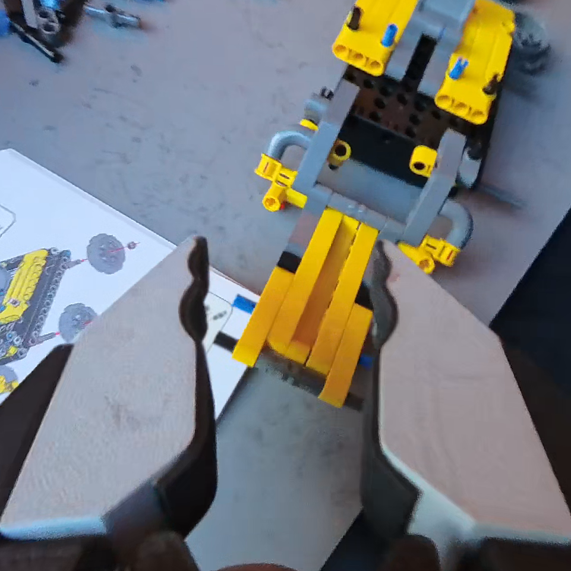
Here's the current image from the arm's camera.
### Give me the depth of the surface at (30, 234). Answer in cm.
17.9 cm.

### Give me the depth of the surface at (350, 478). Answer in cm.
16.8 cm.

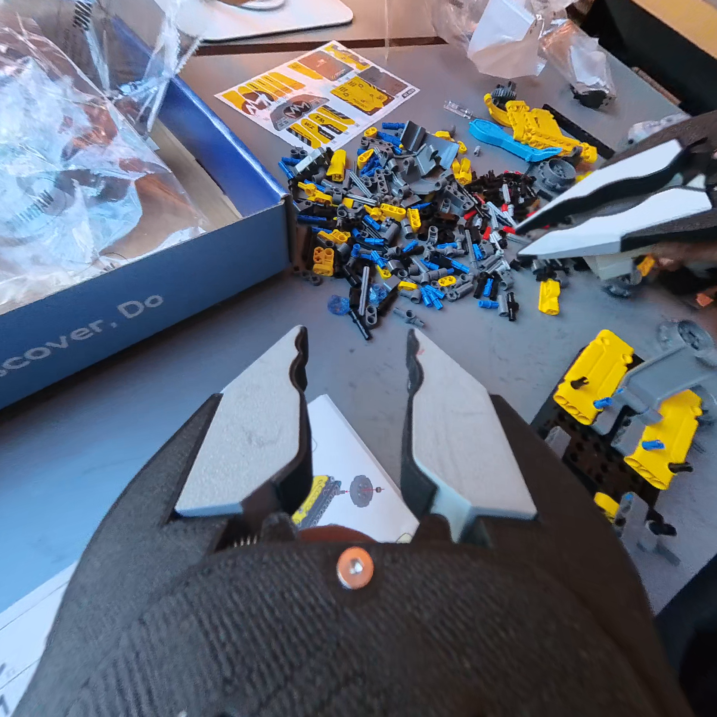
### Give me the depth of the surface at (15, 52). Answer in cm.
16.3 cm.

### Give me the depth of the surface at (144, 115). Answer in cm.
20.2 cm.

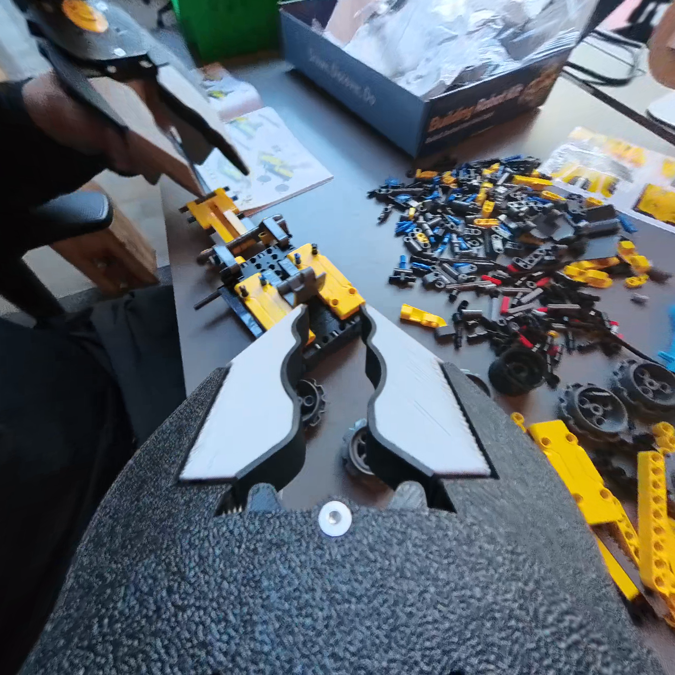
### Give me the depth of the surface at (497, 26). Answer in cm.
32.1 cm.

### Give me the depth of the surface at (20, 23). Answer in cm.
270.0 cm.

